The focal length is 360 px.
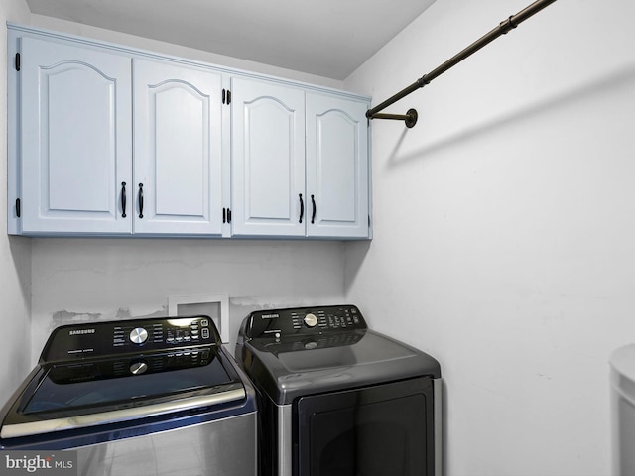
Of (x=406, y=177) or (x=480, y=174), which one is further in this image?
(x=406, y=177)

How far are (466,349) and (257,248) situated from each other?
4.08 feet

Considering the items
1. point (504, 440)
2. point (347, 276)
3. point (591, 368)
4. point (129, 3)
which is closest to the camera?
point (591, 368)

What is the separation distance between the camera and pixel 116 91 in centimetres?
149

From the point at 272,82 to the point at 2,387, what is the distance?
1655 millimetres

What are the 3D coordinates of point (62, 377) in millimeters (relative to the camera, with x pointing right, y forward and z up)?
(-923, 1284, -504)

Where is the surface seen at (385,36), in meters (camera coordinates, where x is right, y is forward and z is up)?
(0.35, 1.83, 1.04)

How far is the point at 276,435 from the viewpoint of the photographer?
1266mm

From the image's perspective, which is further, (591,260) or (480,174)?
(480,174)

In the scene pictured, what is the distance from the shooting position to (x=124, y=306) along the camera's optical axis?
1803mm

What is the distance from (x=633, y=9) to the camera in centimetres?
90

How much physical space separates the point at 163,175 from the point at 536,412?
167cm

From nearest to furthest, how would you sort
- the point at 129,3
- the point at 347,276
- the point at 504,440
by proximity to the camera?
the point at 504,440 → the point at 129,3 → the point at 347,276

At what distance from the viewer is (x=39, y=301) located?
165 cm

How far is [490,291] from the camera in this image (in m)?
1.30

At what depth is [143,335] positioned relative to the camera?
159cm

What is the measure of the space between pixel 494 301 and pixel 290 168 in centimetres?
112

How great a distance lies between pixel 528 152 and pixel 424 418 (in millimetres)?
1081

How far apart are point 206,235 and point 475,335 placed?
4.00ft

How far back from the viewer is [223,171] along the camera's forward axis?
66.2 inches

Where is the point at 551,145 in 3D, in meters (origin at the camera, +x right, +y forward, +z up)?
(0.72, 1.09, 0.29)

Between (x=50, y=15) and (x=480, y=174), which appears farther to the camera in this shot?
(x=50, y=15)

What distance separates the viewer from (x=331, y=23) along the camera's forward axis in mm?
1721
